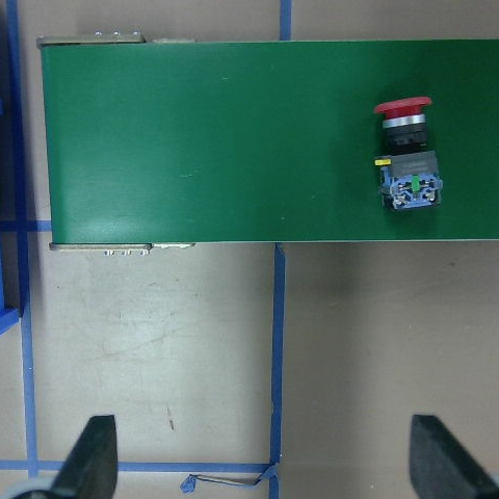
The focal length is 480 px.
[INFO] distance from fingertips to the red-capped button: 11.1 inches
